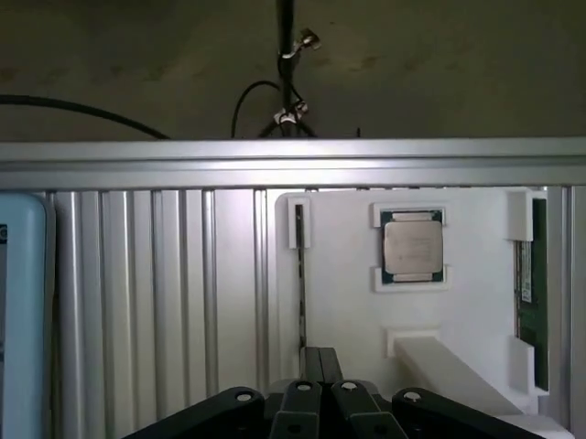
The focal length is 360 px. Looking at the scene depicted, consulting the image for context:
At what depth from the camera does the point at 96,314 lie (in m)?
0.275

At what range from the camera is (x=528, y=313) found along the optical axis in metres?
0.261

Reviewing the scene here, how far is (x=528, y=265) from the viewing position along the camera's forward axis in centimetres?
25.7

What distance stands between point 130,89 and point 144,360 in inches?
42.77

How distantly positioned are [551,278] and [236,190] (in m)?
0.258

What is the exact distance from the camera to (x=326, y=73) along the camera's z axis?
115.0 centimetres

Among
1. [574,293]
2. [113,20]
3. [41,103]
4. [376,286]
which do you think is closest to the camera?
[376,286]

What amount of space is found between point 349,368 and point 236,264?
0.116m

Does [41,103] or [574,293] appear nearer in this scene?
[574,293]

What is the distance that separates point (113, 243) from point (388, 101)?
1.063 m

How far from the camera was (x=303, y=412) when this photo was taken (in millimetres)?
92

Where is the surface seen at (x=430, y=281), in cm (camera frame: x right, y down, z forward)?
(10.1, 4.2, 26.2)

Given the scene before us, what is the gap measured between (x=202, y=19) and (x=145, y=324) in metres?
1.147

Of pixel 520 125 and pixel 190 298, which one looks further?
pixel 520 125

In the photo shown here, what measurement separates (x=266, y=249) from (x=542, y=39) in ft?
4.505

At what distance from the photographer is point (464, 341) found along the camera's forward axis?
0.272 m

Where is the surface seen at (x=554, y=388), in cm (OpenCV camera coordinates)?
(20.8, 13.1, 28.3)

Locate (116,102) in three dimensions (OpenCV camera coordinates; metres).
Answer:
(-0.556, -0.383, 1.132)

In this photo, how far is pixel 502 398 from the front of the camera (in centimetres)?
16.8

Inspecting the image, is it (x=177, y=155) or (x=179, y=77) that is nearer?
(x=177, y=155)

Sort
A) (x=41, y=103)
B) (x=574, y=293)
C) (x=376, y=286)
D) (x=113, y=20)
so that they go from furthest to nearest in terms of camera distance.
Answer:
(x=113, y=20), (x=41, y=103), (x=574, y=293), (x=376, y=286)

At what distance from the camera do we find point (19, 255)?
23.5 centimetres

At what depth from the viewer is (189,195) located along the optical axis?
0.908ft
